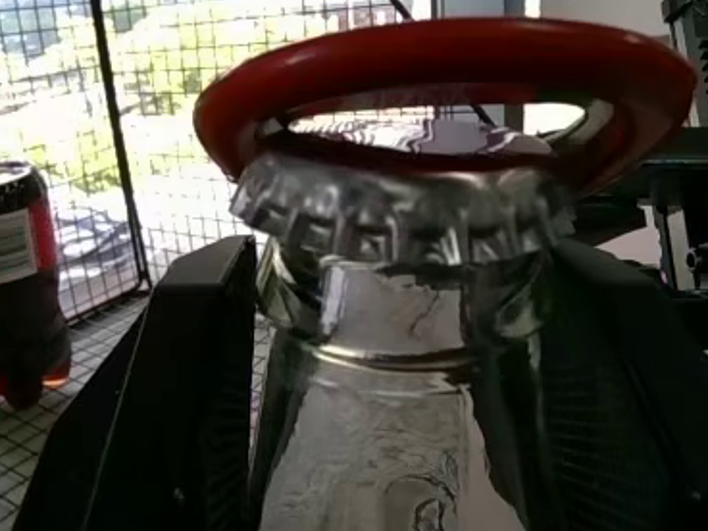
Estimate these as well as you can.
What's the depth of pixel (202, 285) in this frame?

3.2in

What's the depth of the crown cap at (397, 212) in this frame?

2.7in

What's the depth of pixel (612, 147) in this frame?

2.9in

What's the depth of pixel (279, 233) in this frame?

2.9in

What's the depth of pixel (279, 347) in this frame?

3.2in

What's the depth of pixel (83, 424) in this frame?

2.7in

